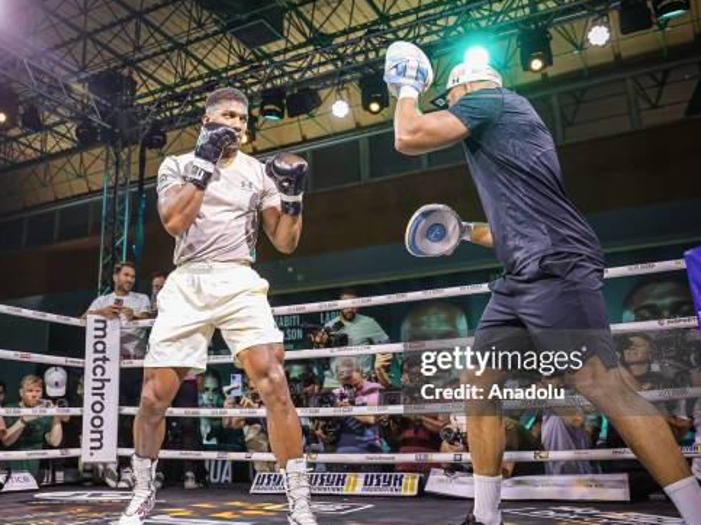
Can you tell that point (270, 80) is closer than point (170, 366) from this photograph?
No

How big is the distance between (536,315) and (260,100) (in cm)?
859

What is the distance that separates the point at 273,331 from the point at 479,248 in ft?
26.2

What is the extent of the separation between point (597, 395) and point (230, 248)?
1.39 meters

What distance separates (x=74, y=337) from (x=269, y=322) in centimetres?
1215

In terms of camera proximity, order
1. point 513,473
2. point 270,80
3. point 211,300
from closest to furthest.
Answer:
point 211,300 → point 513,473 → point 270,80

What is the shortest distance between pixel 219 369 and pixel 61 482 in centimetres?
535

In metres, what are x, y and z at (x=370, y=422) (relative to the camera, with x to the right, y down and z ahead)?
(0.15, 1.21, 4.80)

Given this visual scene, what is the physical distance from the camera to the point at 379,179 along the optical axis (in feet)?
37.9

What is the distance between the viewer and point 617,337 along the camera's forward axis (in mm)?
4093

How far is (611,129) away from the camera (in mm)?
10612

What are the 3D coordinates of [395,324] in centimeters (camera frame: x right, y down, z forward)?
(73, 101, 1041)

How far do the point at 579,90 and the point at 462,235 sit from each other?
9.79 meters

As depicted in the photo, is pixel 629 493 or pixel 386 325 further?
pixel 386 325

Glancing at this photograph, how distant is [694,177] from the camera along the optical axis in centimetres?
918

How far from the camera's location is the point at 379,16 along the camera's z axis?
10.2m

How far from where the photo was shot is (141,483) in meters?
2.42

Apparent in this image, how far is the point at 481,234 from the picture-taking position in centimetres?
237

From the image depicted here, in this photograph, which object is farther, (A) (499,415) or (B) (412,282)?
(B) (412,282)

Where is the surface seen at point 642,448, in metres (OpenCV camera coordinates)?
(0.74, 0.47, 1.64)

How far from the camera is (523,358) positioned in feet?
6.77

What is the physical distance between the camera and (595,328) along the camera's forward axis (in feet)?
5.70

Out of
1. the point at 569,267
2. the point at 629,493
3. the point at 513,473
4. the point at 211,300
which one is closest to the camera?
the point at 569,267
